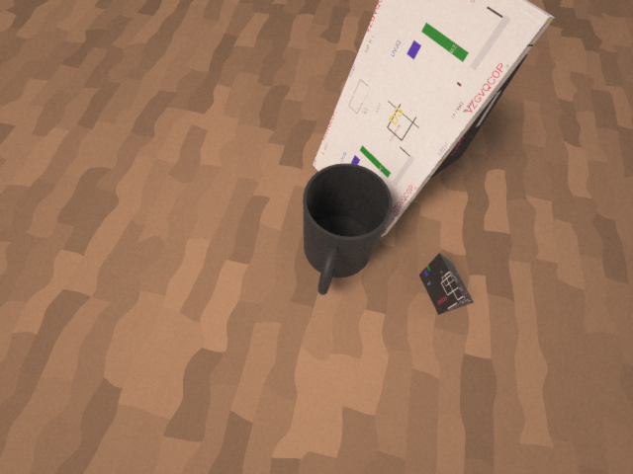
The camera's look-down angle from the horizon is 65 deg.
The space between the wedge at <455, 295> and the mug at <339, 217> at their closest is 2.3 in.
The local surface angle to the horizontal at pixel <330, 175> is 90 deg.
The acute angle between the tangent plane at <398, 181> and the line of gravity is 21 deg.
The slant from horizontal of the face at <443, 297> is 90 deg.
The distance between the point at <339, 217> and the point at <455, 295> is 6.3 in.
